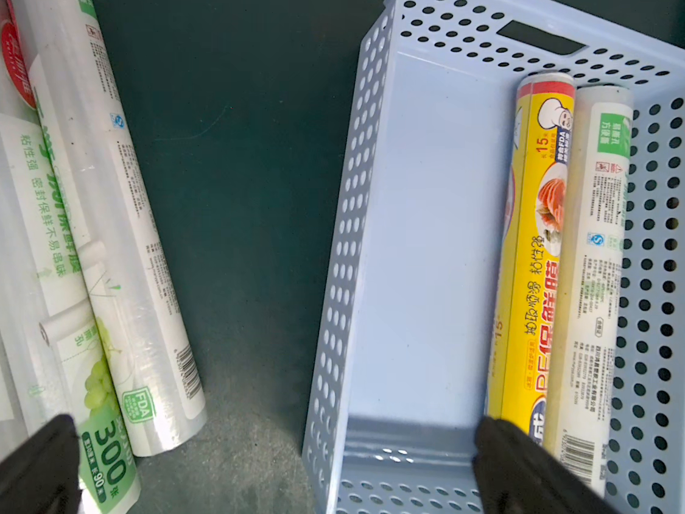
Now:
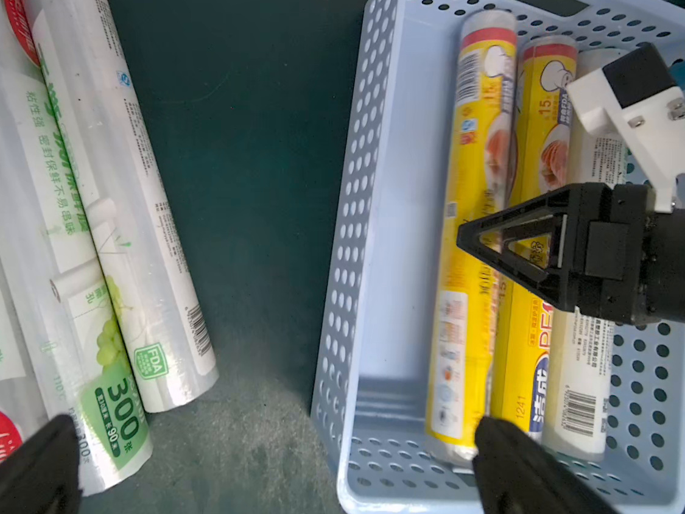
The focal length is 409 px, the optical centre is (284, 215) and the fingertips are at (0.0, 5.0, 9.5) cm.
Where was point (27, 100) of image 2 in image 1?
[21, 143]
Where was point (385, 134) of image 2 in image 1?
[375, 176]
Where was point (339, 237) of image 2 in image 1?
[332, 277]
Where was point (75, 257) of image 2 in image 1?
[66, 300]
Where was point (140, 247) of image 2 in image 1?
[130, 290]
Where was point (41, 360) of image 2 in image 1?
[29, 403]
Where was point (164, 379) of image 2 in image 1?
[152, 423]
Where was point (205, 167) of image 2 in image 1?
[199, 205]
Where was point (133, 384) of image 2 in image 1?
[121, 426]
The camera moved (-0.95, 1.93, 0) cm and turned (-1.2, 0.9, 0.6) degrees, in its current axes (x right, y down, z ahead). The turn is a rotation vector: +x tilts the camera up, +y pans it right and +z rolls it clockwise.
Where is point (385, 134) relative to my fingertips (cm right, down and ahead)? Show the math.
In image 1: (375, 176)
Lens distortion: small, but non-square pixels can throw off triangulation
Estimated depth ≈ 23.6 cm
Right of the camera ≈ 5.8 cm
Down from the camera ≈ -4.3 cm
From the fingertips = (right, down, depth) − fingertips = (5.8, -4.3, 23.6) − (0.0, 5.0, 9.5) = (5.8, -9.3, 14.1) cm
Is that point where the fingertips would close? no
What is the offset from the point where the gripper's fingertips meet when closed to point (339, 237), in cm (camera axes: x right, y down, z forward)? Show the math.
In image 1: (332, 277)
Lens distortion: small, but non-square pixels can throw off triangulation
Estimated depth ≈ 29.6 cm
Right of the camera = (x − centre x) × depth / focal length = (339 − 284) × 29.6 / 409 = 4.0 cm
Down from the camera = (y − centre y) × depth / focal length = (237 − 215) × 29.6 / 409 = 1.6 cm
From the fingertips = (right, down, depth) − fingertips = (4.0, 1.6, 29.6) − (0.0, 5.0, 9.5) = (4.0, -3.4, 20.1) cm
Is that point where the fingertips would close? no
